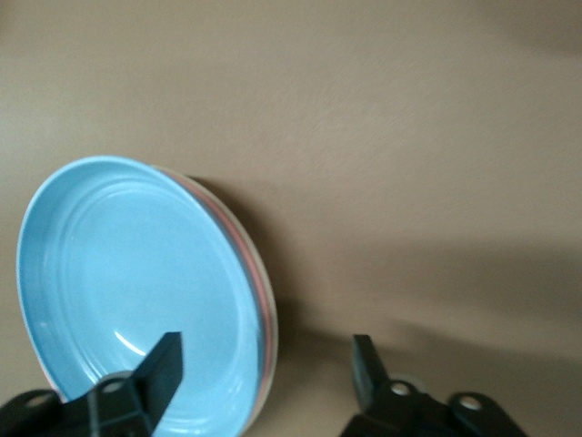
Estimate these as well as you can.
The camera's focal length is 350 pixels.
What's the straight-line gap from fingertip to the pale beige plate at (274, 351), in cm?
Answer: 3.4 cm
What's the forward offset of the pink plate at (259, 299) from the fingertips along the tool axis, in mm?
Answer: 24 mm
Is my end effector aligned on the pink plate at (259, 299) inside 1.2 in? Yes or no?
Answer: yes
